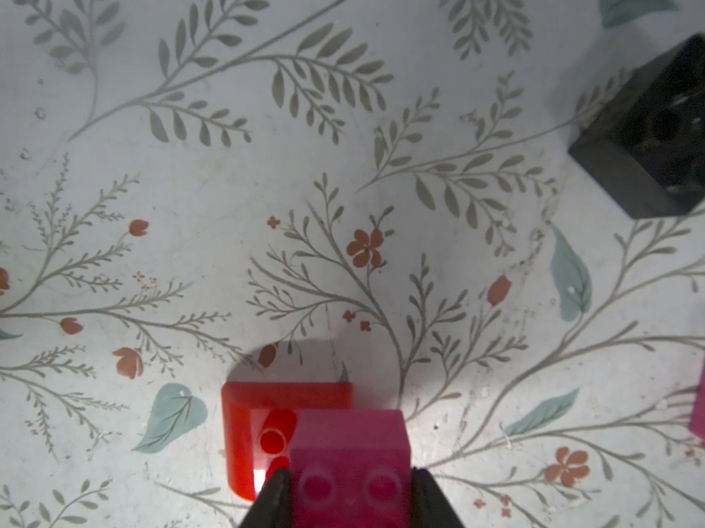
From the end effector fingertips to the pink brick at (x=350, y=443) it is 1.7 centimetres.
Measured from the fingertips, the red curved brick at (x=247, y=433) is 4.3 centimetres away.
